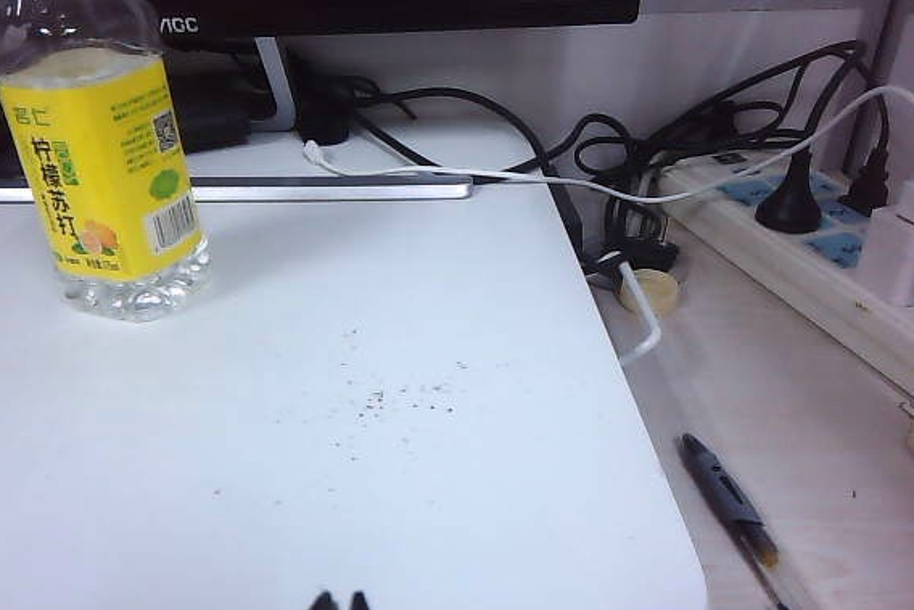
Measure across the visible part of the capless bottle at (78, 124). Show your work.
True span ≈ 6.2 cm
Endpoints: (17, 148), (169, 91)
Apparent span = √((169 − 17)² + (148 − 91)²) = 162 px
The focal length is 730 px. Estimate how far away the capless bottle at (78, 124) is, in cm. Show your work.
Distance from the camera = focal length × true span ÷ apparent span = 730 × 6.2 ÷ 162 = 27.9 cm
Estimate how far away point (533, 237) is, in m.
0.39
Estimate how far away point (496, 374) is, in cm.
28.9
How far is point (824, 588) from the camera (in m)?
0.27
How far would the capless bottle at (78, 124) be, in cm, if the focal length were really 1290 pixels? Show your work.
Distance from the camera = focal length × true span ÷ apparent span = 1290 × 6.2 ÷ 162 = 49.4 cm
